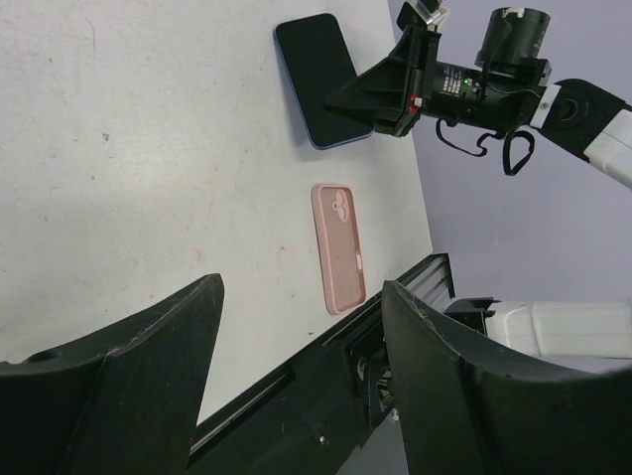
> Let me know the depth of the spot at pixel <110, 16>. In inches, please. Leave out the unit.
10.7
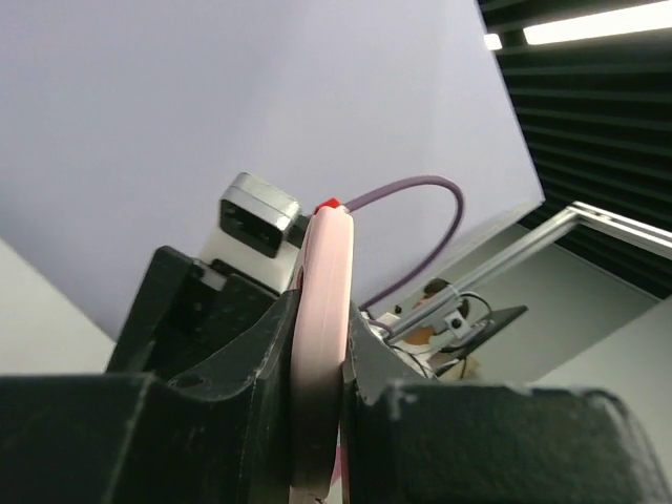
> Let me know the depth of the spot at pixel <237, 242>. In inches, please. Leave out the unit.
10.3
